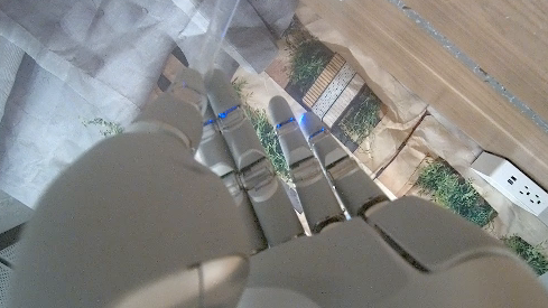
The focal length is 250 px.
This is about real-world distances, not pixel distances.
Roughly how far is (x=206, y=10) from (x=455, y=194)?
689mm

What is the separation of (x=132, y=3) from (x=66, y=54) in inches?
7.90

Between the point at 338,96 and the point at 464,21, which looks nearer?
the point at 464,21

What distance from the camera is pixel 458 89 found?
1.218 feet

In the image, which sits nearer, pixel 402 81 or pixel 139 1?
pixel 402 81

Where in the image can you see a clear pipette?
(221, 18)

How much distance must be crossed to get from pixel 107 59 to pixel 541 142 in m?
0.841

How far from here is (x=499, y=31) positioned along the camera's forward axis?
0.711 feet

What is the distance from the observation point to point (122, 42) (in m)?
0.620

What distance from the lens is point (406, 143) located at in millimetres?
557

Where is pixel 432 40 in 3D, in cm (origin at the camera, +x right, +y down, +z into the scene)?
(19.3, -12.5, 30.7)

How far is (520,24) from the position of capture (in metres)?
0.193

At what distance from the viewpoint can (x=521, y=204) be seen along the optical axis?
516 mm

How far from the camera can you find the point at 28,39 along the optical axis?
24.87 inches

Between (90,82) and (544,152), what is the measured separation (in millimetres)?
904

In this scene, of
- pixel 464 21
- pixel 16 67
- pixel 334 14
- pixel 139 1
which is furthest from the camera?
pixel 16 67

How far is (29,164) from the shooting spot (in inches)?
27.83

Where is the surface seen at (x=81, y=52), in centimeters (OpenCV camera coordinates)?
(-45.3, -21.8, 63.2)
